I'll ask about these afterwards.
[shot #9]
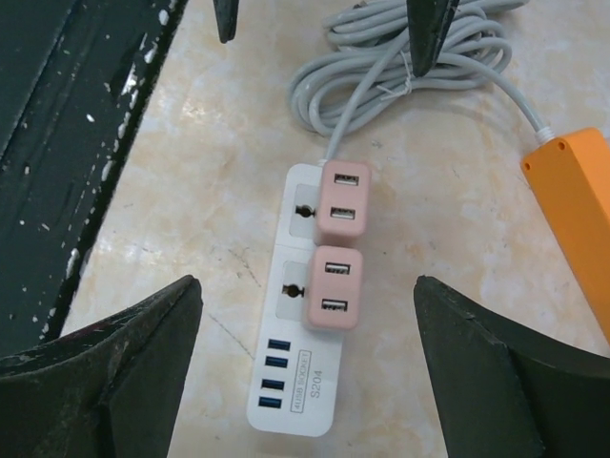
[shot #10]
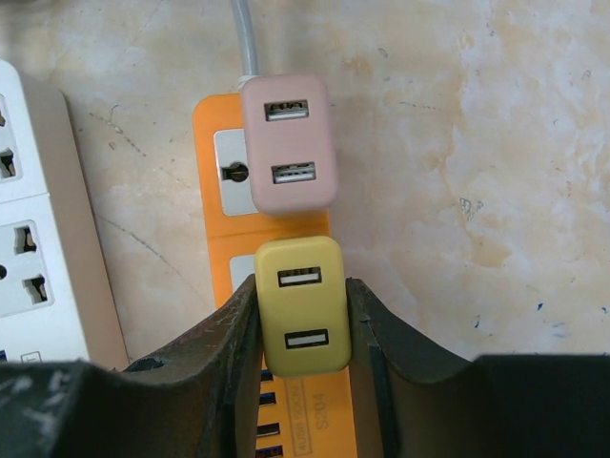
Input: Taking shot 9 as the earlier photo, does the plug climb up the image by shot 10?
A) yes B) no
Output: A)
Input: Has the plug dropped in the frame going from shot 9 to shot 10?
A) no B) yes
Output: A)
